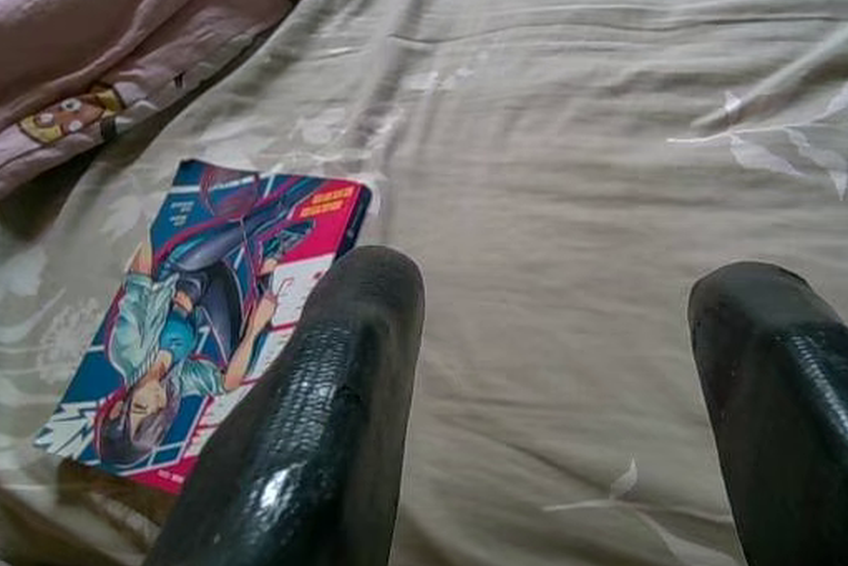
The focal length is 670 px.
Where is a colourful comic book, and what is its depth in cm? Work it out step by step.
Pixel: (208, 306)
Opposite edges: (122, 477), (281, 175)
Span in pixels = sqrt((281 - 122)^2 + (477 - 175)^2) = 341 px
Physical span ≈ 20.8 cm
Distance = focal length * physical span / span in pixels = 670 * 20.8 / 341 = 40.9 cm
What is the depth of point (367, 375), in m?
0.067
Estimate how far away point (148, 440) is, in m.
0.389
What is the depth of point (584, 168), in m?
0.409
